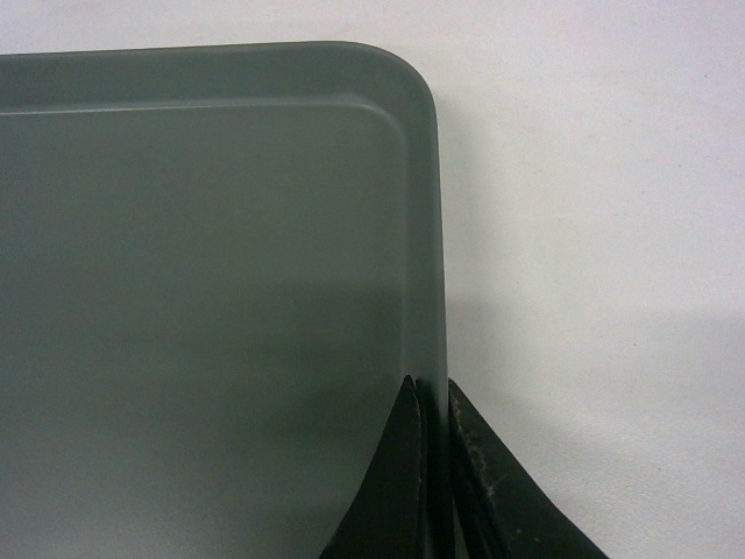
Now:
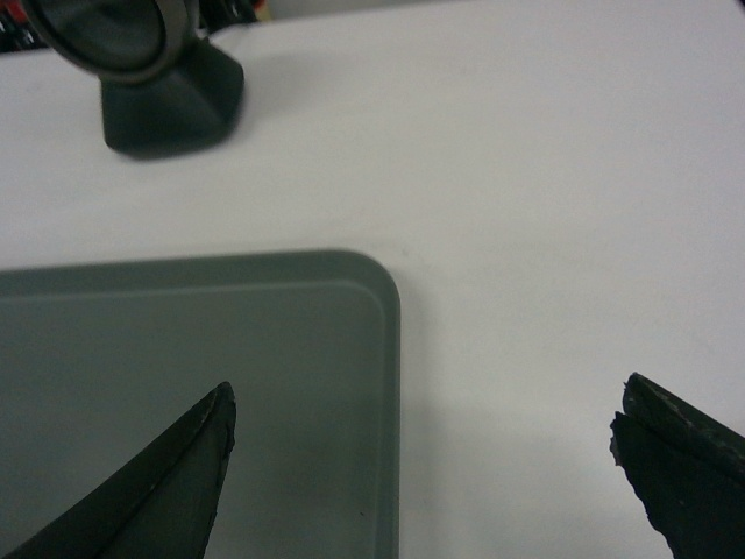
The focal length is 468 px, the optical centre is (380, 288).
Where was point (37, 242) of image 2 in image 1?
out of view
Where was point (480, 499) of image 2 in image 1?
[566, 424]
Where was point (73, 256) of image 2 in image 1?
out of view
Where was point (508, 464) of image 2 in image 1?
[609, 374]
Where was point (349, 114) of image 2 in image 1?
out of view
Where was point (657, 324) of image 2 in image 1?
out of view
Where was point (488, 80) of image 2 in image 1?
out of view
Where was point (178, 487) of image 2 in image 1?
on the gripper
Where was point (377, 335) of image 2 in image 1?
[405, 187]
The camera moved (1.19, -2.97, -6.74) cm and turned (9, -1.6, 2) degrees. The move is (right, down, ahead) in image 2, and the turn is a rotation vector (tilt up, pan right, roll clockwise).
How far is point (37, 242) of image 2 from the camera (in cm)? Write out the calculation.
Match in image 1: out of view, so can't triangulate
Depth ≈ 29.7 cm
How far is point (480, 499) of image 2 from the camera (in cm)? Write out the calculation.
Match in image 1: (566, 424)
Lens distortion: small
Without the rotation = (566, 424) rotated by (-9, 1.6, -2) degrees = (600, 503)
Shift in x = 600 - 480 = 120 px
Pixels from centre = 600 - 380 = 220 px
Depth = (focal length · move right - pixels from centre · move ahead) / shift = (468 · 1.19 - 220 · (-6.74)) / 120 = (556.92 - (-1482.8)) / 120 = 2039.72 / 120 = 17.0 cm
